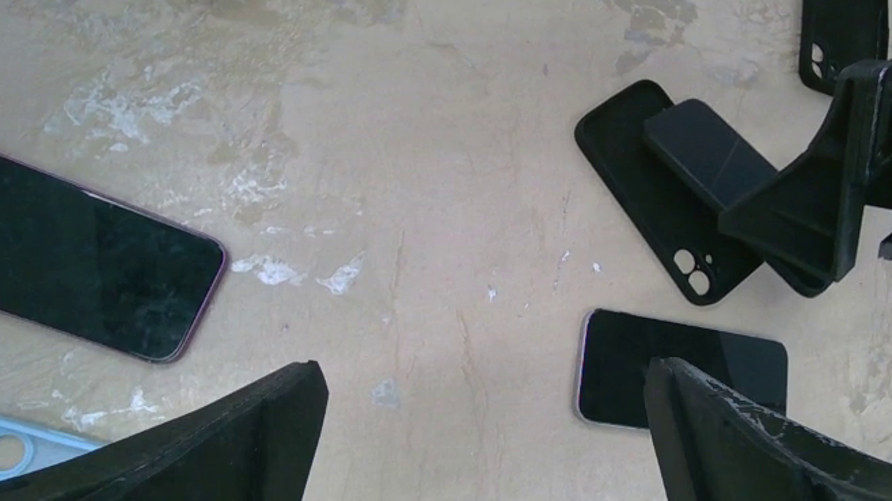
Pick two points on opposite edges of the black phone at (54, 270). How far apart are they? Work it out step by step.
Real size ≈ 7.0 cm
Endpoints: (36, 323), (84, 189)
Apparent size = √((84 − 36)² + (323 − 189)²) = 142 px
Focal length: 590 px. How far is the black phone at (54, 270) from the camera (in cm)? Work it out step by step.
Depth = focal length × real size / apparent size = 590 × 7.0 / 142 = 29.1 cm
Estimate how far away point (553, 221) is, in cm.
37.1
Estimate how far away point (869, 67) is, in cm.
23.9
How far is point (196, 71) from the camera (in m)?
0.328
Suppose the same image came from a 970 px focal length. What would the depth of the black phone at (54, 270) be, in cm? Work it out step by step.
Depth = focal length × real size / apparent size = 970 × 7.0 / 142 = 47.8 cm
